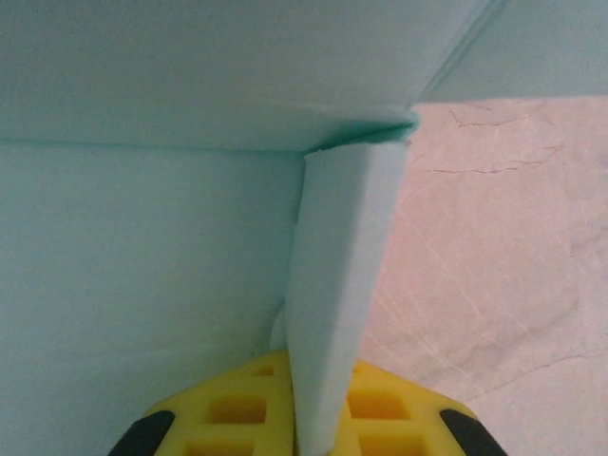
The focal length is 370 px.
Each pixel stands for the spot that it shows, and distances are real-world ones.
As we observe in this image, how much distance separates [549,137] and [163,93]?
0.12m

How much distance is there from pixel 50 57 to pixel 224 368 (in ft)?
0.24

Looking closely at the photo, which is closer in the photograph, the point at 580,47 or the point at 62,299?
the point at 62,299

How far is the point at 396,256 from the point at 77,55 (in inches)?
3.39

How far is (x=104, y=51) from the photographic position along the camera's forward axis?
0.227 ft

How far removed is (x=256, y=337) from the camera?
91 mm

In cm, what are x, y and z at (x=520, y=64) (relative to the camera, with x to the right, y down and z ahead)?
(6.3, -4.7, 10.6)

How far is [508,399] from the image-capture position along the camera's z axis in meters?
0.13

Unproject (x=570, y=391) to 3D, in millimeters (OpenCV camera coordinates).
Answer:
(107, 64, 146)

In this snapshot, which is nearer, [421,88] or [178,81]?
[178,81]

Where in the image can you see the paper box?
(342, 257)

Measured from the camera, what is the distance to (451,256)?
0.365 feet

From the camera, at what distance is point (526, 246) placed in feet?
0.40

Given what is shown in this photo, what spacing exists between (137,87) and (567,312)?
6.20 inches

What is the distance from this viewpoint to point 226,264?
8.5 cm

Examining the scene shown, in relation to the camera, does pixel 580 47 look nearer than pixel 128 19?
No

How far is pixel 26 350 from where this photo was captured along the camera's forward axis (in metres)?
0.07

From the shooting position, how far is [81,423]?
7.4 centimetres
